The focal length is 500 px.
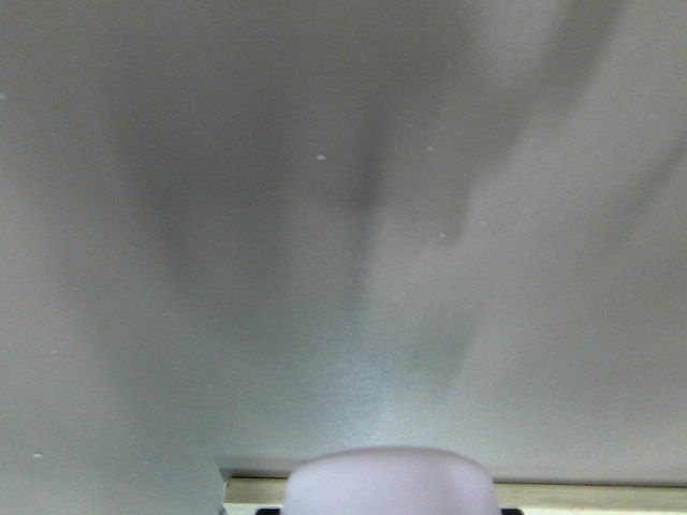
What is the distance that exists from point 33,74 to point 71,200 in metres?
0.045

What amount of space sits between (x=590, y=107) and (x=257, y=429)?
9.43 inches

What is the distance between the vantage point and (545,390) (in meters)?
0.249

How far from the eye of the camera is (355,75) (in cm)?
13.2

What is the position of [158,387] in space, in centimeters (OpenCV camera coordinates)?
(-9.7, 6.8, 25.7)

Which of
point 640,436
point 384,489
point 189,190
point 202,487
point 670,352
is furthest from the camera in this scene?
point 202,487

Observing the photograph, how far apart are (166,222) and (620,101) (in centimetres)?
14.5

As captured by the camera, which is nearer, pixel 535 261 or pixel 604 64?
pixel 604 64

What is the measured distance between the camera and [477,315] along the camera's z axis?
0.207 meters

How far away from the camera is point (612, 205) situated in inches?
6.38

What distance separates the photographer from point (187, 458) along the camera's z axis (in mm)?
323

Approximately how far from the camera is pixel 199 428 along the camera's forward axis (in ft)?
0.952

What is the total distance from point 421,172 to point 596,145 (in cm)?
5.1

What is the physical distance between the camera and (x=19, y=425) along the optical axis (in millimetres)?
293

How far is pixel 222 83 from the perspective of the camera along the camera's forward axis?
0.134m

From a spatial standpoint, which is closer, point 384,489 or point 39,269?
point 384,489

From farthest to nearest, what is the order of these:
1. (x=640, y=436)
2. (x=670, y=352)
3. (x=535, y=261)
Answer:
1. (x=640, y=436)
2. (x=670, y=352)
3. (x=535, y=261)

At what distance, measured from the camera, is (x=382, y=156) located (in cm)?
15.0

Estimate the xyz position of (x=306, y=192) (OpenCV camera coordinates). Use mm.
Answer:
(-12, -21, 161)

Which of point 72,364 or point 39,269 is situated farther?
point 72,364

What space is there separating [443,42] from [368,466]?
0.107m

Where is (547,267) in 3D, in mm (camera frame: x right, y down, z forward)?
(75, 4, 185)
